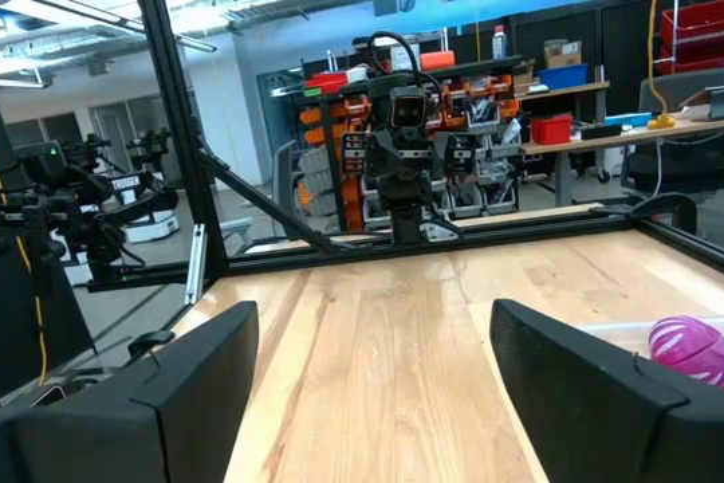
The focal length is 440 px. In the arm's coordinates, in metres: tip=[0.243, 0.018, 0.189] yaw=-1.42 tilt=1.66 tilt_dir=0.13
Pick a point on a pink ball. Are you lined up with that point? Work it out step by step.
Pink ball: at (688, 346)
Spot straight below the gripper: below the picture
Error right in the picture: about 0.221 m
Error up in the picture: about 0.175 m
Picture right, in the arm's axes = (cos(yaw), sin(yaw)) = (cos(-1.42), sin(-1.42)) = (0.150, -0.989)
Picture up, in the arm's axes = (-sin(yaw), cos(yaw)) = (0.989, 0.150)
Move = error right * picture right + error up * picture up = 0.221 * (0.150, -0.989) + 0.175 * (0.989, 0.150) = (0.206, -0.192) m
Goal = tip + move = (0.243, 0.018) + (0.206, -0.192) = (0.449, -0.174) m
Distance to move = sqrt(0.206^2 + (-0.192)^2) = 0.282 m
Lined up (within 0.02 m)? 0.282 >= 0.02, so no
